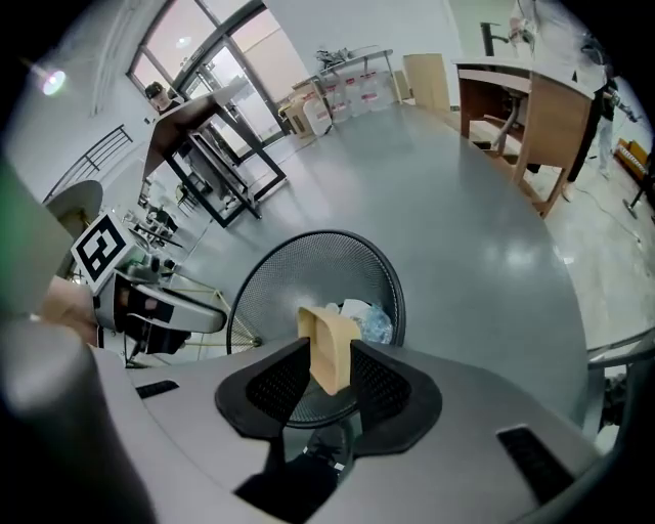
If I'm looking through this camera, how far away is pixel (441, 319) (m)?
0.307m
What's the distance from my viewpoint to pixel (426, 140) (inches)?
27.8in
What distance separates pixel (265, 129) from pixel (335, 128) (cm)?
203.5cm
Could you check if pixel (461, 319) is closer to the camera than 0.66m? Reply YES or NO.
YES
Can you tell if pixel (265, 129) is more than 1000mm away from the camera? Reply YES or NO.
YES
